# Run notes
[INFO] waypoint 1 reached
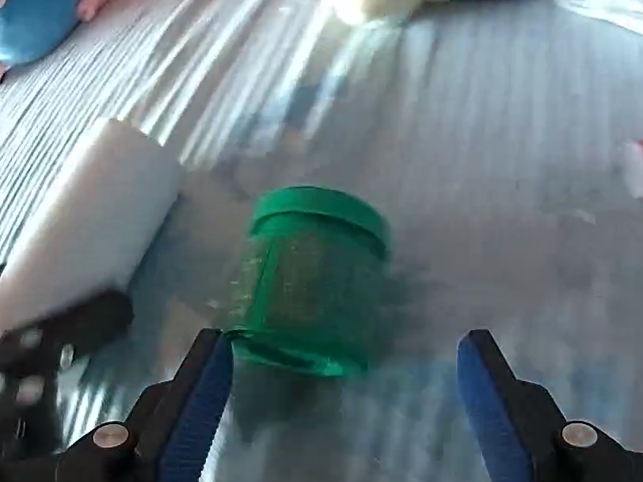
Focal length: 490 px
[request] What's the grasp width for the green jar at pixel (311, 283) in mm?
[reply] Looks like 38 millimeters.
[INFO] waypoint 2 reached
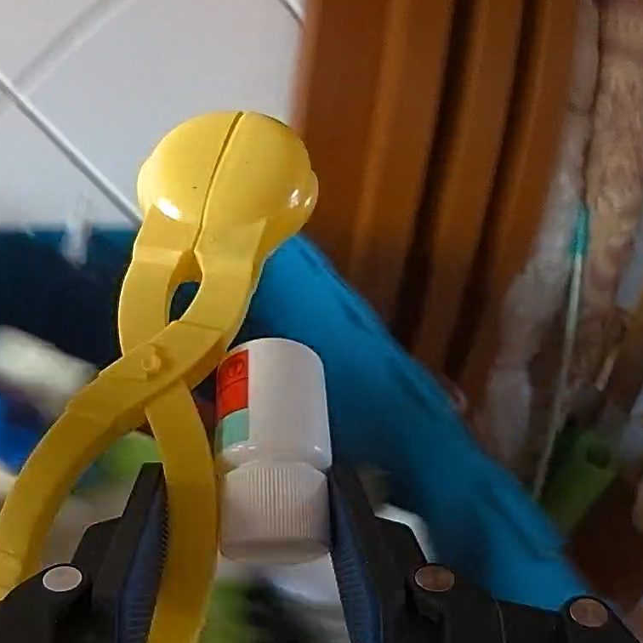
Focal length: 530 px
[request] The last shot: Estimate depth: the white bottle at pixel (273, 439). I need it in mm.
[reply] About 108 millimeters from the camera.
